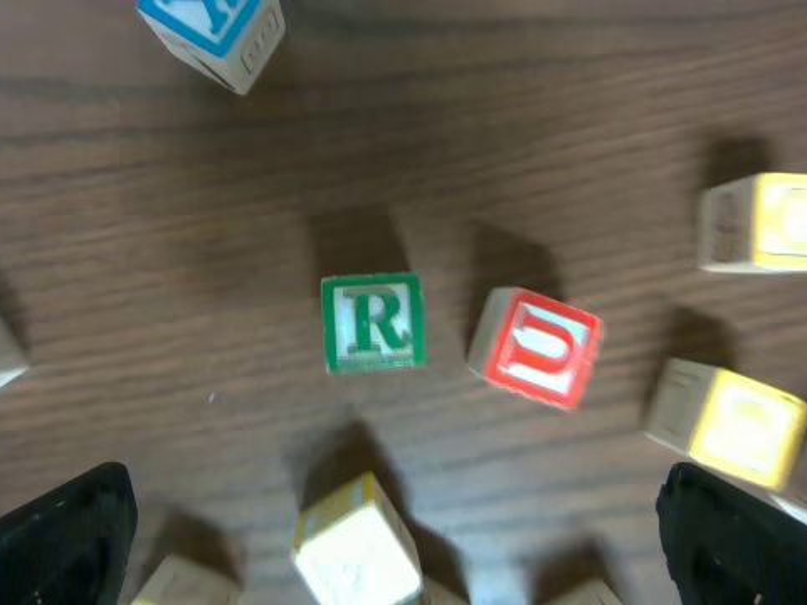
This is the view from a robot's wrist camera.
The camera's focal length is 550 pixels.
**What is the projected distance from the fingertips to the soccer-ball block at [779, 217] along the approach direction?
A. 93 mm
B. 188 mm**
A. 93 mm

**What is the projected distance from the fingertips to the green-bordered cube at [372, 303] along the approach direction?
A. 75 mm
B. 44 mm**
A. 75 mm

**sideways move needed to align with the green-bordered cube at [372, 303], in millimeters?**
5 mm left

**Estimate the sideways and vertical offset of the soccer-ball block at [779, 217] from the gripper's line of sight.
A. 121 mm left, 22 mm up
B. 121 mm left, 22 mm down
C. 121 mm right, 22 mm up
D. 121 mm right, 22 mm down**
C. 121 mm right, 22 mm up

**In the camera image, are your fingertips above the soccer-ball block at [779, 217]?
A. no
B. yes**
A. no

